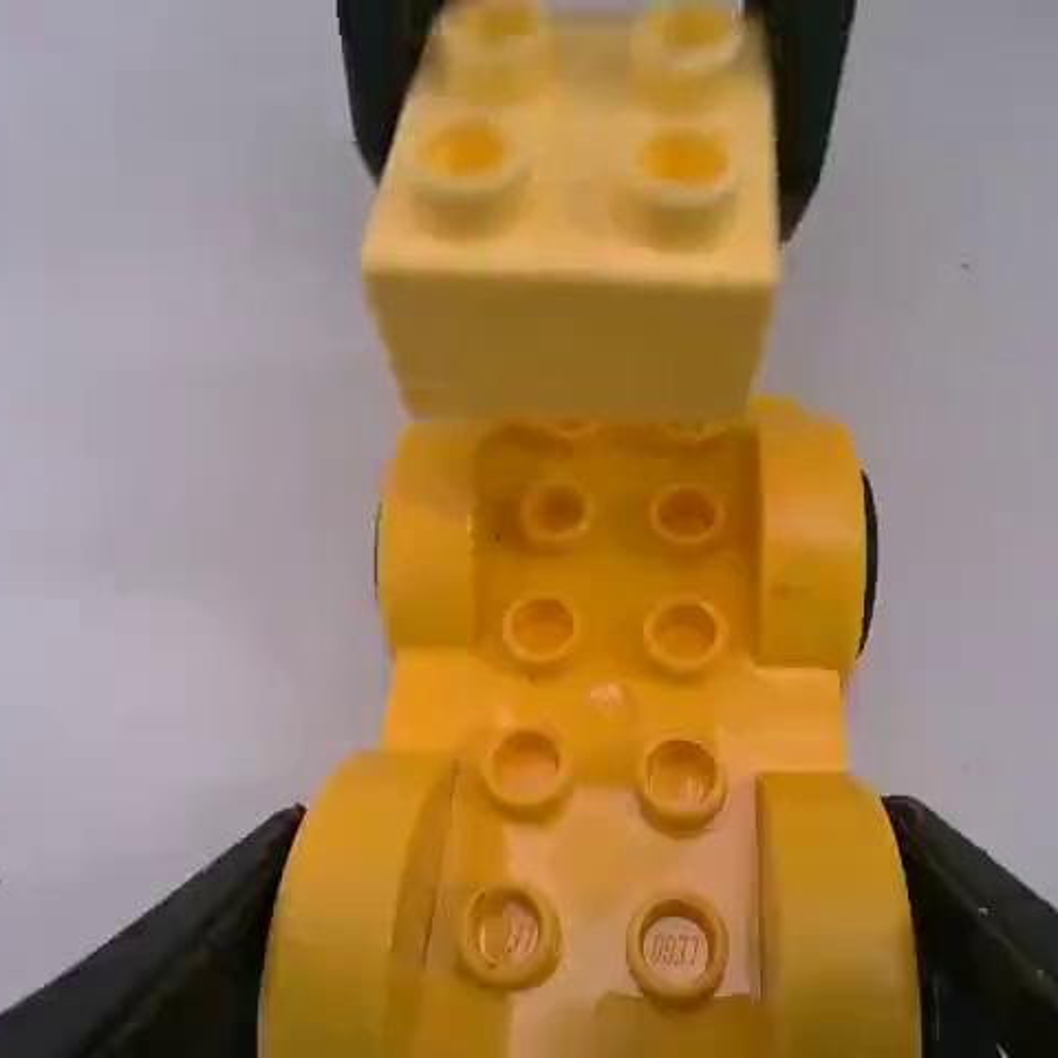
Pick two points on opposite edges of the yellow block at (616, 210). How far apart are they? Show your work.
Actual size ≈ 3.2 cm
Opposite edges: (374, 207), (777, 213)
Apparent size = √((777 - 374)² + (213 - 207)²) = 403 px
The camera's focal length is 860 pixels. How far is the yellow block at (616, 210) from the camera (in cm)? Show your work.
Distance = focal length · actual size / apparent size = 860 · 3.2 / 403 = 6.8 cm
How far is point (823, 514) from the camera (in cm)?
9.7
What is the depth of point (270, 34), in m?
0.226
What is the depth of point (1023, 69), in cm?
20.0
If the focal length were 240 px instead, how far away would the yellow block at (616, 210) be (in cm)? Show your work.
Distance = focal length · actual size / apparent size = 240 · 3.2 / 403 = 1.9 cm
